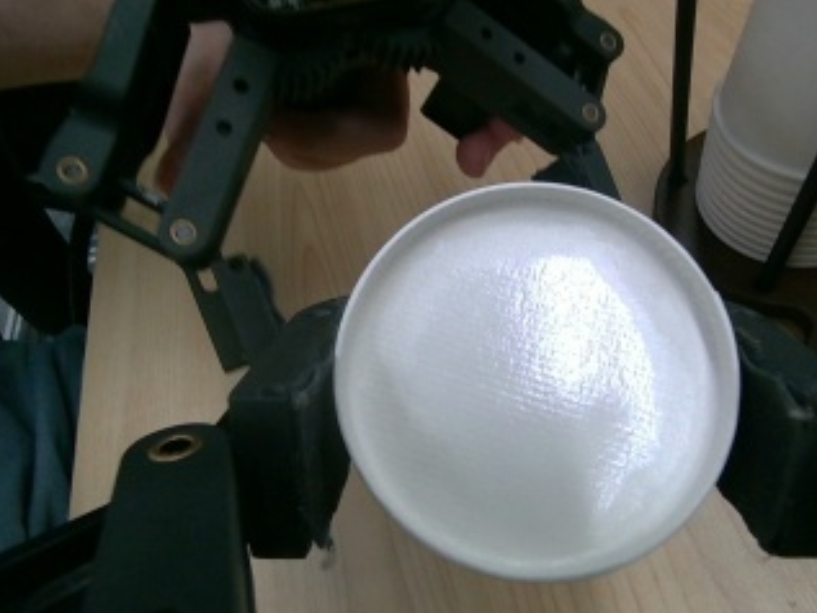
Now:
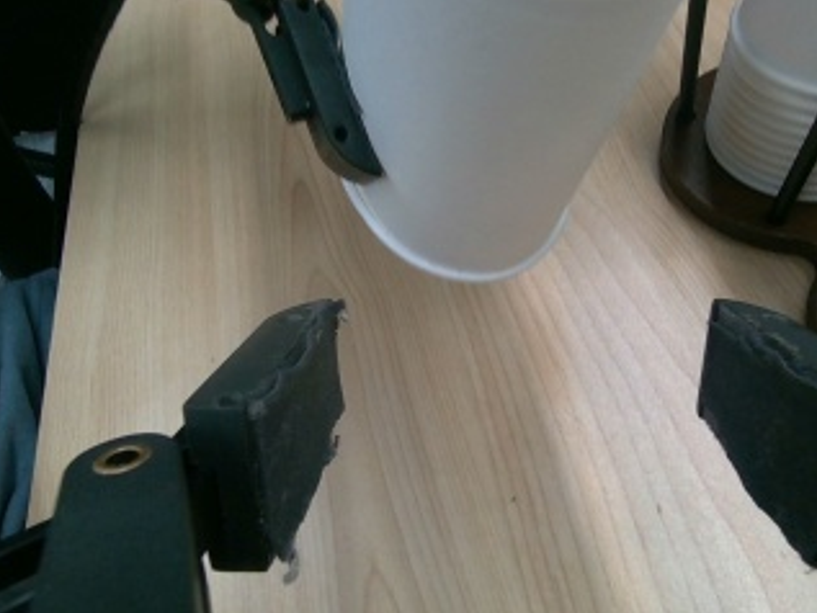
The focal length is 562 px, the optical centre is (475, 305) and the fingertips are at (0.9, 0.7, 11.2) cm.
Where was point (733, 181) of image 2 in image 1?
[724, 247]
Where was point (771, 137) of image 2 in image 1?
[757, 211]
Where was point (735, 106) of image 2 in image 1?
[722, 179]
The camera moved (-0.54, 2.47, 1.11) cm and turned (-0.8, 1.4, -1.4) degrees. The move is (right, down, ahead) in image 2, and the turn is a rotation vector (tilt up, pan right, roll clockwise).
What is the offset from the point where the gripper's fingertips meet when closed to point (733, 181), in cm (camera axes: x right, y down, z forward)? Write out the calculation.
Match in image 1: (724, 247)
Lens distortion: small
Without the rotation = (724, 247) rotated by (0.8, -1.4, 1.4) degrees = (710, 246)
Parallax in y = 246 - 181 = 65 px
Pixels from centre = 246 - 305 = -59 px
Depth = (focal length * move down - pixels from centre * move ahead) / parallax = (562 * 2.47 - (-59) * 1.11) / 65 = (1388.14 - (-65.49)) / 65 = 1453.63 / 65 = 22.4 cm
Right of the camera = (x - centre x) * depth / focal length = (733 - 475) * 22.4 / 562 = 10.3 cm
Down from the camera = (y - centre y) * depth / focal length = (181 - 305) * 22.4 / 562 = -4.9 cm
Offset = (right, down, depth) - fingertips = (10.3, -4.9, 22.4) - (0.9, 0.7, 11.2) = (9.4, -5.6, 11.2) cm
Would closing now pinch that exact spot? no
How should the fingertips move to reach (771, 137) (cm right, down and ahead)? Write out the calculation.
Match in image 1: (757, 211)
Lens distortion: small
Without the rotation = (757, 211) rotated by (0.8, -1.4, 1.4) degrees = (743, 211)
Parallax in y = 211 - 137 = 74 px
Pixels from centre = 211 - 305 = -94 px
Depth = (focal length * move down - pixels from centre * move ahead) / parallax = (562 * 2.47 - (-94) * 1.11) / 74 = (1388.14 - (-104.34)) / 74 = 1492.48 / 74 = 20.2 cm
Right of the camera = (x - centre x) * depth / focal length = (771 - 475) * 20.2 / 562 = 10.6 cm
Down from the camera = (y - centre y) * depth / focal length = (137 - 305) * 20.2 / 562 = -6.0 cm
Offset = (right, down, depth) - fingertips = (10.6, -6.0, 20.2) - (0.9, 0.7, 11.2) = (9.7, -6.7, 9.0) cm
Would closing now pinch that exact spot? no
